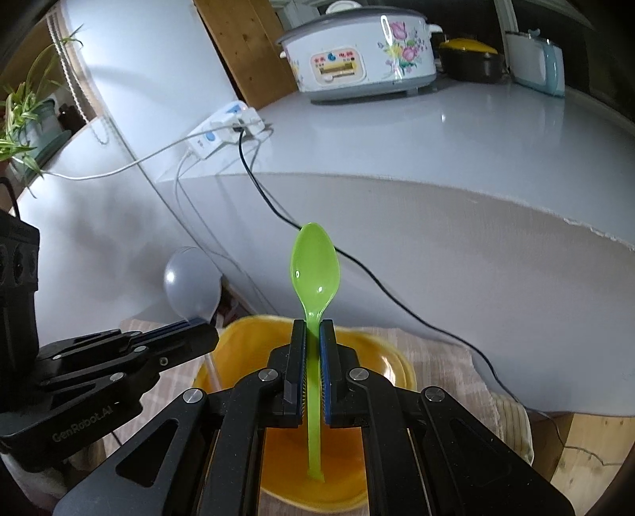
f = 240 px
| proximity winner point (192, 397) vs point (254, 95) | Point (192, 397) |
| depth at point (279, 301) | 21 inches |
| farther item, point (192, 207) vs point (185, 415) | Point (192, 207) |
| measured depth of point (126, 213) | 15 inches |
| point (185, 415) to point (126, 213) straight line | 19 inches |
| distance from point (279, 301) to point (254, 95) | 21 inches |
| est. distance point (192, 397) to point (192, 207) | 16 inches |
| point (134, 217) distance from lens | 16 inches |
